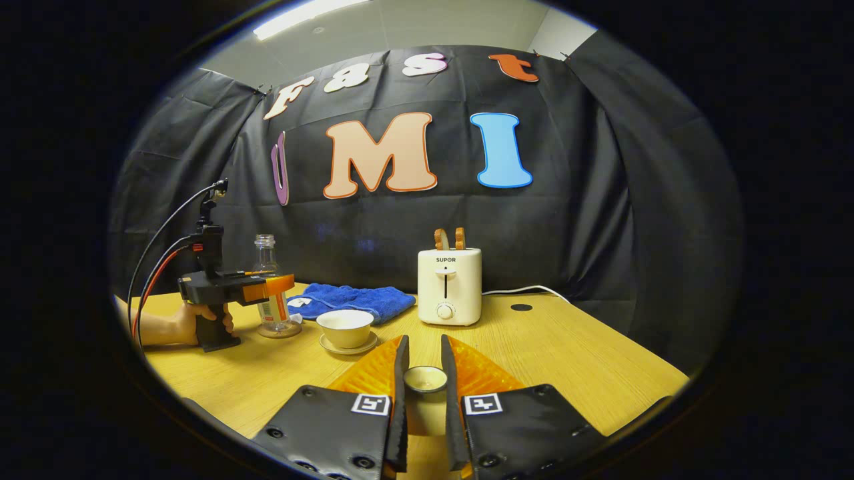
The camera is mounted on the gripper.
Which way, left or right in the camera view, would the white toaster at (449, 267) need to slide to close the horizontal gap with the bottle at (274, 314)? Left.
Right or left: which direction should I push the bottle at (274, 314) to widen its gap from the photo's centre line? Left.
